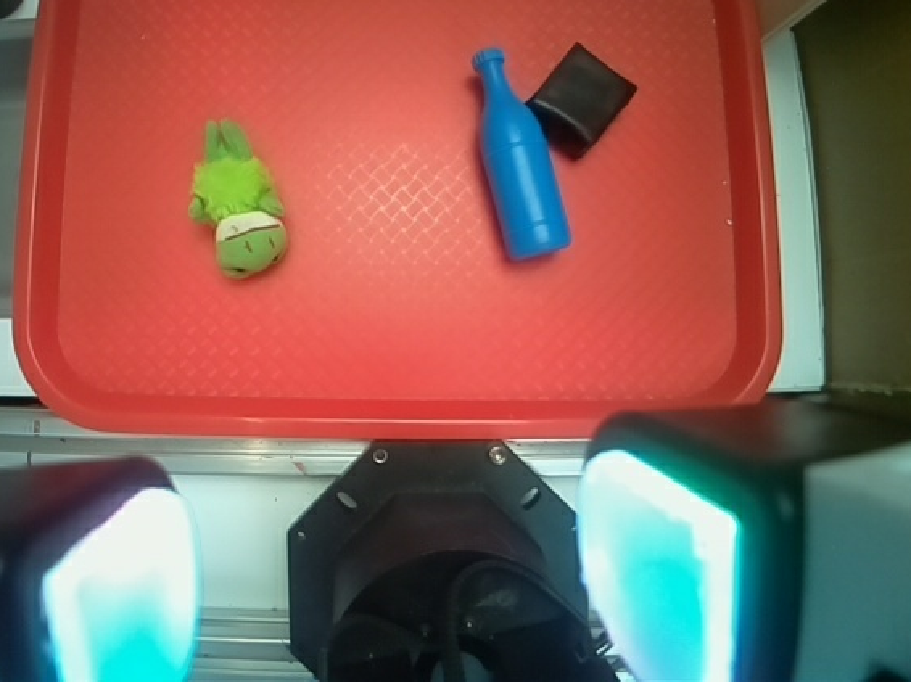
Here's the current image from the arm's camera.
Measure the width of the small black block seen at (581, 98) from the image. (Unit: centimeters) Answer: 3.9 cm
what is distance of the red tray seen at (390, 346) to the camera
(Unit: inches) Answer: 11.2 in
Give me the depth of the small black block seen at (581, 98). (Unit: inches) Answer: 10.3 in
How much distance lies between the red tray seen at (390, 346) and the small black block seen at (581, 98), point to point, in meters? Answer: 0.159 m
